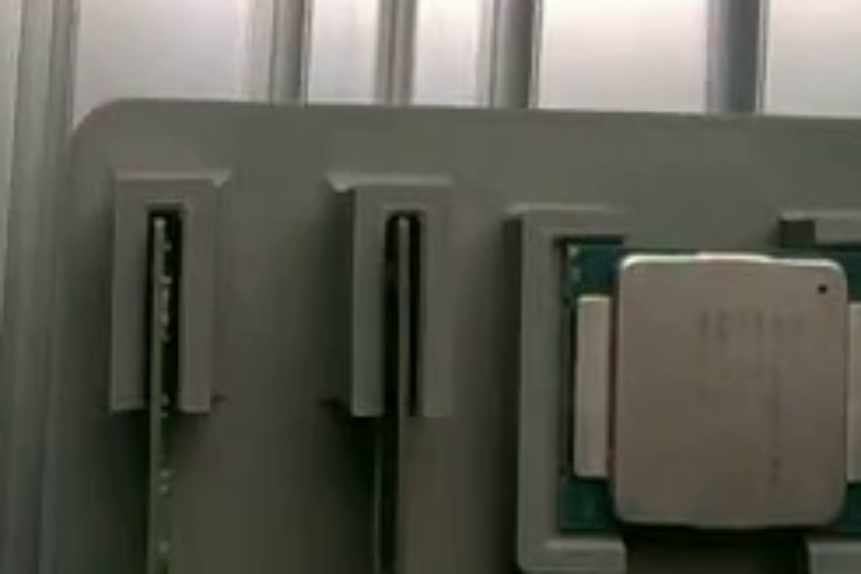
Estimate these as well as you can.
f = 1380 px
Q1. Let's figure out how wide the silver processor chip at column 733, row 341 is.
A1. about 3.7 cm

Q2. Estimate how far from the lens the silver processor chip at column 733, row 341 is.
A2. about 21.7 cm

